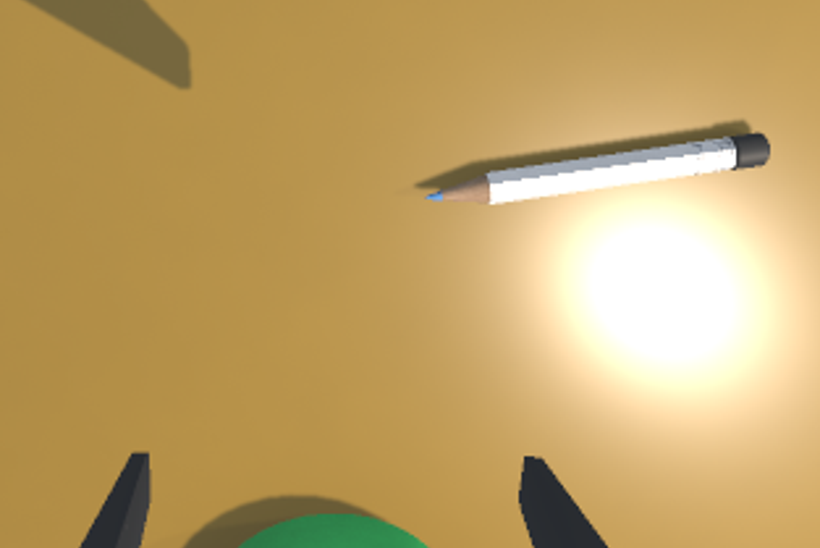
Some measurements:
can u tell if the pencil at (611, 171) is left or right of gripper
Right
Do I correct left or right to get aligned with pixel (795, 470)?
Right
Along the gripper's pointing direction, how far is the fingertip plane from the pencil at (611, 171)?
11.7 centimetres
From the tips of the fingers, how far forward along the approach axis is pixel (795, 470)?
12.5 centimetres
